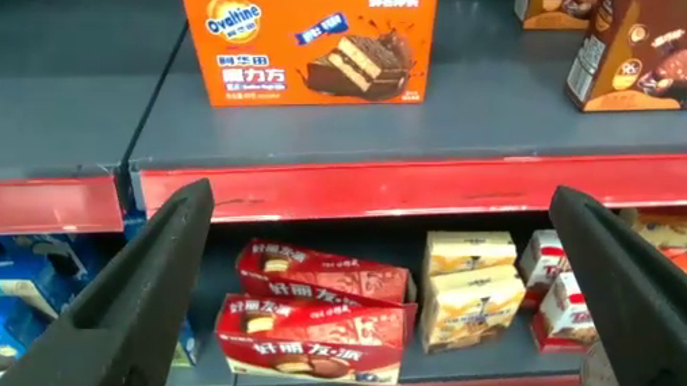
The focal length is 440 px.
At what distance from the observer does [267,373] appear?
67.9 centimetres

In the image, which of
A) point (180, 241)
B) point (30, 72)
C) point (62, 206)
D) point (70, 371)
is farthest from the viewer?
point (30, 72)

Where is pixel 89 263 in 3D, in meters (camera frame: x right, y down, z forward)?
(-0.425, 0.118, 0.748)

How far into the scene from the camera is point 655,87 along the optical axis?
35.0 centimetres

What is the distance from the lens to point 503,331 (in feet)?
2.336

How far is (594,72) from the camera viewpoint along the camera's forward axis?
34.2cm

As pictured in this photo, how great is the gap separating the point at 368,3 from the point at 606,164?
0.703 feet

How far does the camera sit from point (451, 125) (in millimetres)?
351

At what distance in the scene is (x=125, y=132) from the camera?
35.7cm

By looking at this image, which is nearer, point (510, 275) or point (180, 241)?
point (180, 241)

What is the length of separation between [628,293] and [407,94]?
29.6 centimetres

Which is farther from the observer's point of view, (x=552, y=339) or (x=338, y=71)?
(x=552, y=339)

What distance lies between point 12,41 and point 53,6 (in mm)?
85

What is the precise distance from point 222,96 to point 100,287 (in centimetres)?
30.8

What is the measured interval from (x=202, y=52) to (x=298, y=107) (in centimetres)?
8.4

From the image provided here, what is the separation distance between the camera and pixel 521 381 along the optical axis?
2.265 ft

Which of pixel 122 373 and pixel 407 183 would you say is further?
pixel 407 183

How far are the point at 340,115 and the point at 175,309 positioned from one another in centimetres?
28.3

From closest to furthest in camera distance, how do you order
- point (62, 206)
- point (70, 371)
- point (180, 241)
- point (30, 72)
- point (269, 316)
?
point (70, 371) < point (180, 241) < point (62, 206) < point (30, 72) < point (269, 316)

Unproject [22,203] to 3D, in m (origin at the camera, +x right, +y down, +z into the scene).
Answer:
(-0.232, 0.008, 0.324)

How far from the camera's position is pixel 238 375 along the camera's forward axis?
69.0 centimetres

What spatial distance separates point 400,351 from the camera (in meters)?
0.608

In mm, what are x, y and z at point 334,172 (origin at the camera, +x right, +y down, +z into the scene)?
(-6, -14, 323)
